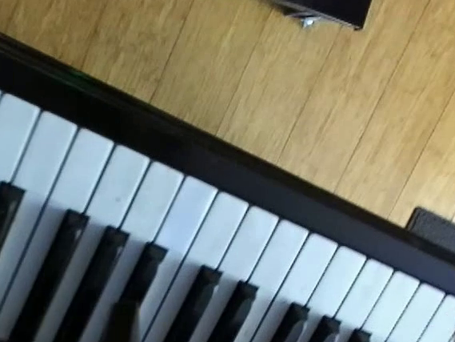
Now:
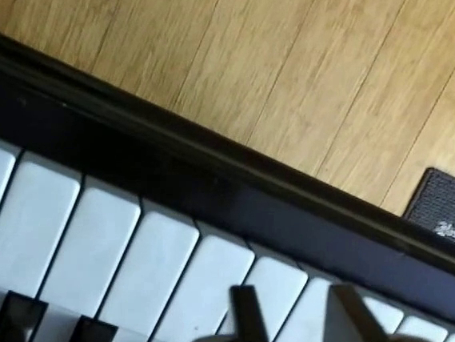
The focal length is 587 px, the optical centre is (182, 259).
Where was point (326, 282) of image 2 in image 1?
[376, 262]
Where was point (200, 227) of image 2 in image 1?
[307, 229]
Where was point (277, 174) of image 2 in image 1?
[342, 201]
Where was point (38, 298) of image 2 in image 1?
[218, 268]
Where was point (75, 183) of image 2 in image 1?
[245, 204]
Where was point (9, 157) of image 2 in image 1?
[213, 191]
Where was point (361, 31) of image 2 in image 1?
[359, 95]
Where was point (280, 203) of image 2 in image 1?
[348, 217]
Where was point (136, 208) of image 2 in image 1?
[275, 218]
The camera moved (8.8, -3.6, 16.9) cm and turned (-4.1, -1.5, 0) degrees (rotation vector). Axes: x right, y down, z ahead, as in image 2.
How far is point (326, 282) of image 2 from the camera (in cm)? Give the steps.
In image 1: (376, 262)
Lens distortion: small
Corrected for the turn = (376, 262) rotated by (4.1, 1.5, 0) degrees = (394, 220)
Parallax in x = 394 - 326 = 68 px
Pixels from centre = 394 - 182 = 212 px
Depth = (focal length × move right - pixels from centre × move ahead) / parallax = (587 × 8.8 - 212 × 16.9) / 68 = (5165.6 - 3582.8) / 68 = 1582.8 / 68 = 23.3 cm
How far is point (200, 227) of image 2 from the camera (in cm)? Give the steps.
In image 1: (307, 229)
Lens distortion: small
Corrected for the turn = (307, 229) rotated by (4.1, 1.5, 0) degrees = (324, 186)
Parallax in x = 324 - 200 = 124 px
Pixels from centre = 324 - 182 = 142 px
Depth = (focal length × move right - pixels from centre × move ahead) / parallax = (587 × 8.8 - 142 × 16.9) / 124 = (5165.6 - 2399.8) / 124 = 2765.8 / 124 = 22.3 cm
